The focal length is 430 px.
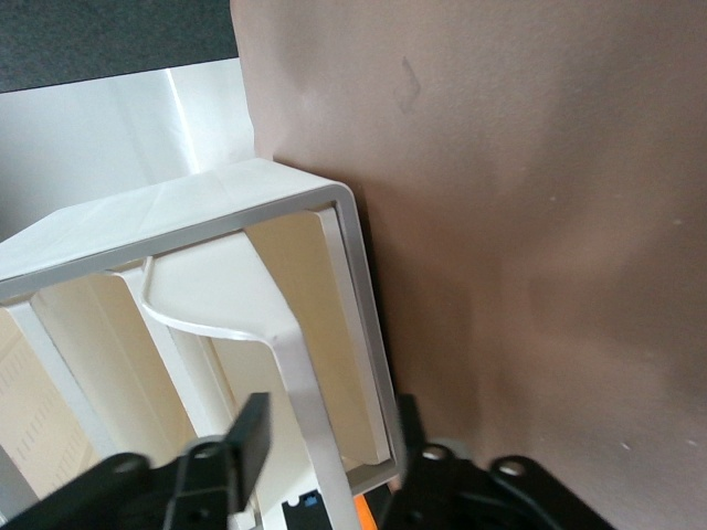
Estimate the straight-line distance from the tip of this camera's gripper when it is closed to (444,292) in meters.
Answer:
0.102

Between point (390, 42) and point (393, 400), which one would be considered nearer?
point (390, 42)

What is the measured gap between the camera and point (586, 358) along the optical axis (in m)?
0.147

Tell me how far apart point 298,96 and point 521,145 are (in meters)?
0.295

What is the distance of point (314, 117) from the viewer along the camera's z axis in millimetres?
368

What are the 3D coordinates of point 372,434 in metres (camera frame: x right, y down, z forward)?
(0.014, 0.148, 0.384)

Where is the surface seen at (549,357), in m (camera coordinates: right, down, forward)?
(0.075, 0.034, 0.165)

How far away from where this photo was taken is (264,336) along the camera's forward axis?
153 millimetres

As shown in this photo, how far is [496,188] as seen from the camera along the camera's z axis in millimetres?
167

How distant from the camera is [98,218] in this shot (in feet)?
1.276

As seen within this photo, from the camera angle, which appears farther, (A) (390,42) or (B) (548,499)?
(A) (390,42)

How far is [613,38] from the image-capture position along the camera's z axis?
0.107 metres

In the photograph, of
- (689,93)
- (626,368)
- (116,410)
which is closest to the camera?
(689,93)

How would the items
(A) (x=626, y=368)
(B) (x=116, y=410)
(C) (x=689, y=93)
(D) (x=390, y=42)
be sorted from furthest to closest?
(B) (x=116, y=410) > (D) (x=390, y=42) > (A) (x=626, y=368) > (C) (x=689, y=93)

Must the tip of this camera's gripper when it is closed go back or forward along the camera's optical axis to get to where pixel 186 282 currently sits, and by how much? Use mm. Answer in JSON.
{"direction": "forward", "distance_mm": 56}

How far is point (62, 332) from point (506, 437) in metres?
0.284

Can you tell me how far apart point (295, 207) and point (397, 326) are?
0.375 ft

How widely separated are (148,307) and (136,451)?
8.21 inches

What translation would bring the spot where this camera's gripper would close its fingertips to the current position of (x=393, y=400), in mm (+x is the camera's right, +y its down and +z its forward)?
(42, 51, 206)

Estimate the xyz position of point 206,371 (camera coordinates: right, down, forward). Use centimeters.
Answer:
(-11.2, 7.6, 31.7)

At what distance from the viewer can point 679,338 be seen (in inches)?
4.44

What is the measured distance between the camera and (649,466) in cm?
13.4

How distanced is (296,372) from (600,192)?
0.372ft

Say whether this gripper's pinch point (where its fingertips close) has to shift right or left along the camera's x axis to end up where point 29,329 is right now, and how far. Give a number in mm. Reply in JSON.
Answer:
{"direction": "left", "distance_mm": 192}

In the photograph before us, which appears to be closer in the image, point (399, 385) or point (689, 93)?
point (689, 93)

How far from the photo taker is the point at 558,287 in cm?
15.0

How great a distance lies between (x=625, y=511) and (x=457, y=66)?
0.175m
